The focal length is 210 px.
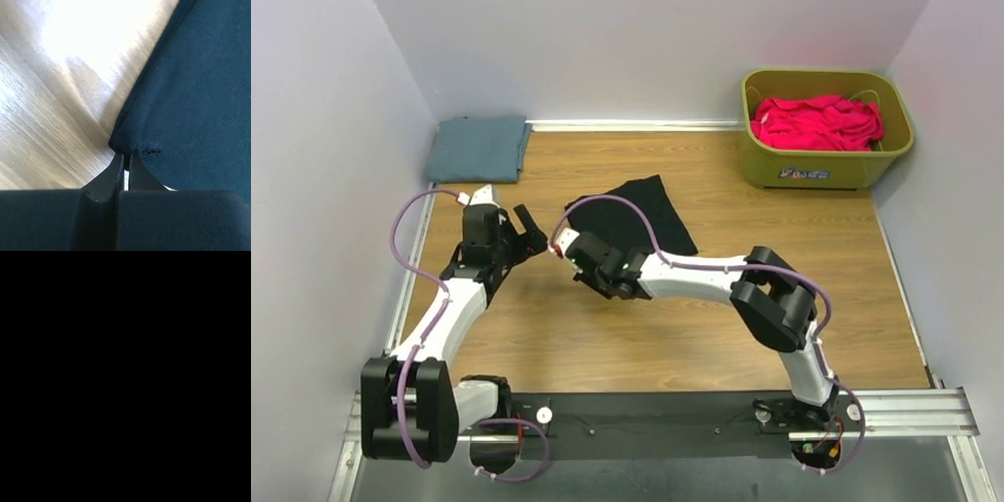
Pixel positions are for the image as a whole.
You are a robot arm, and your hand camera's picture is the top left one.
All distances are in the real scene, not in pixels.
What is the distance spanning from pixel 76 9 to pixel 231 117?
0.14 meters

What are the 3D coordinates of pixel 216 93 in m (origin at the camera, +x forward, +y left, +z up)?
(0.164, -0.074, 0.026)

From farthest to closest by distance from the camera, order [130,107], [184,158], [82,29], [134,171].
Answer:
[184,158] → [130,107] → [82,29] → [134,171]

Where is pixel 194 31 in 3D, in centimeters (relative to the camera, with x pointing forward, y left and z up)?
(14.5, -4.9, 6.7)

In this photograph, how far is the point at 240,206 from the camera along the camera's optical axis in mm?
31

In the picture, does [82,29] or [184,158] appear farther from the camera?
[184,158]

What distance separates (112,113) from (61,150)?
0.144 feet

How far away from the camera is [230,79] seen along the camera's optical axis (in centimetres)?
16.4

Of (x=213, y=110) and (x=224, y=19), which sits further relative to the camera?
(x=213, y=110)

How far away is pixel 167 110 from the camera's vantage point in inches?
6.25

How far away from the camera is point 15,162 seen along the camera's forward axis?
14.0cm

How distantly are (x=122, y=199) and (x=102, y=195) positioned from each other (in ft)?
0.14

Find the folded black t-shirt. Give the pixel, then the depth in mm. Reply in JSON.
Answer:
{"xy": [219, 94], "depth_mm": 165}

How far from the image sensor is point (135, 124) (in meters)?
0.15

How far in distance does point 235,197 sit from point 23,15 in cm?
13.7

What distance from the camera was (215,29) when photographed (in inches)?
5.81

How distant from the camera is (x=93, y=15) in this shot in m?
0.13

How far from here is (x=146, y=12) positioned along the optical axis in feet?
0.45
